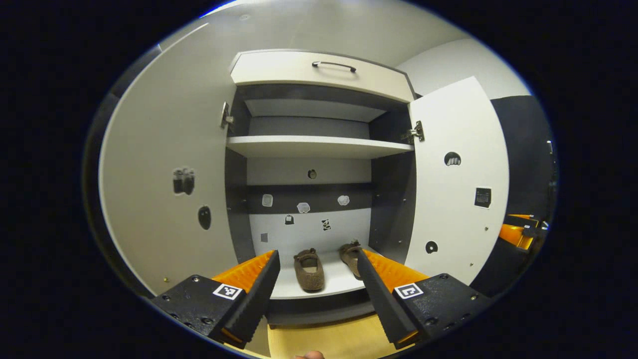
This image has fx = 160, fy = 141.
1. The drawer handle at [334, 64] and the spot at pixel [271, 195]: which of them is farther from the lens?
(a) the drawer handle at [334, 64]
(b) the spot at pixel [271, 195]
(b)
2. i need the depth for the shelf at [319, 145]
(a) 24 cm
(b) 16 cm
(c) 11 cm
(d) 36 cm
(d)
3. distance from camera to the spot at pixel [338, 170]?
(a) 59 cm
(b) 97 cm
(a)
4. Is the spot at pixel [191, 165] more remote from the camera than the spot at pixel [241, 188]?
(a) No
(b) Yes
(a)
